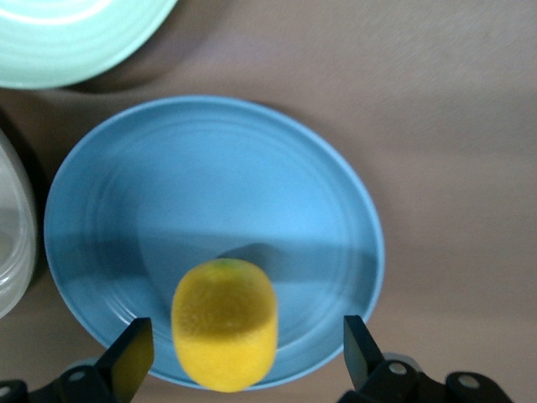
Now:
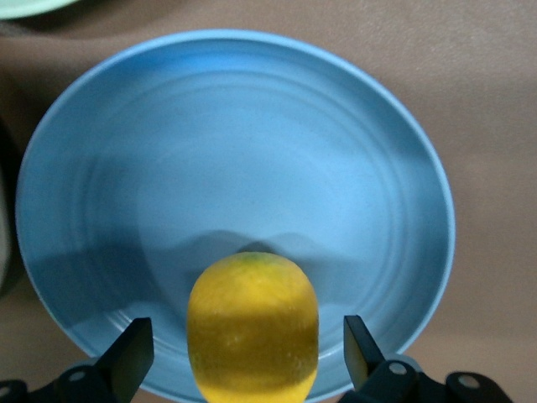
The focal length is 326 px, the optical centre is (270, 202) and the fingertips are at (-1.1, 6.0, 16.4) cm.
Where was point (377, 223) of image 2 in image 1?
[329, 236]
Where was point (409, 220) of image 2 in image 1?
[352, 234]
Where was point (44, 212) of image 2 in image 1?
[65, 224]
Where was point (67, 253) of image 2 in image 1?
[82, 256]
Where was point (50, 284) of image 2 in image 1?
[68, 281]
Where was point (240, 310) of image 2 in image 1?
[213, 307]
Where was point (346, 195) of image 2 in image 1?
[303, 214]
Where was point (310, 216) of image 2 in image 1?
[275, 231]
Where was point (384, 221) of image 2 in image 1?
[334, 234]
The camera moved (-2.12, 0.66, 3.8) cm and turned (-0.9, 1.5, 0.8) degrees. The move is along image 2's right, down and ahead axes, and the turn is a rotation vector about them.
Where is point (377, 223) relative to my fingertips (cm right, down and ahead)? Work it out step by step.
Same point in image 1: (329, 236)
Lens distortion: small
With the camera's turn undone = (329, 236) rotated by (0.9, -1.5, -0.8) degrees = (321, 230)
Shift in x = 321 - 377 = -56 px
Pixels from centre = 321 - 270 = 51 px
Depth = (focal length * move right - pixels from centre * move ahead) / shift = (326 * (-2.12) - 51 * 3.8) / (-56) = (-691.12 - 193.8) / (-56) = -884.92 / (-56) = 15.8 cm
Right of the camera = (x - centre x) * depth / focal length = (377 - 270) * 15.8 / 326 = 5.2 cm
Down from the camera = (y - centre y) * depth / focal length = (223 - 202) * 15.8 / 326 = 1.0 cm
From the fingertips = (right, down, depth) - fingertips = (5.2, 1.0, 15.8) - (-1.1, 6.0, 16.4) = (6.3, -5.0, -0.6) cm
Between the fingers? no
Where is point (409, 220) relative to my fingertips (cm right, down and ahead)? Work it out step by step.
Same point in image 1: (352, 234)
Lens distortion: small
With the camera's turn undone = (352, 234) rotated by (0.9, -1.5, -0.8) degrees = (343, 228)
Shift in x = 343 - 409 = -66 px
Pixels from centre = 343 - 270 = 73 px
Depth = (focal length * move right - pixels from centre * move ahead) / shift = (326 * (-2.12) - 73 * 3.8) / (-66) = (-691.12 - 277.4) / (-66) = -968.52 / (-66) = 14.7 cm
Right of the camera = (x - centre x) * depth / focal length = (409 - 270) * 14.7 / 326 = 6.3 cm
Down from the camera = (y - centre y) * depth / focal length = (220 - 202) * 14.7 / 326 = 0.8 cm
From the fingertips = (right, down, depth) - fingertips = (6.3, 0.8, 14.7) - (-1.1, 6.0, 16.4) = (7.4, -5.2, -1.7) cm
Between the fingers? no
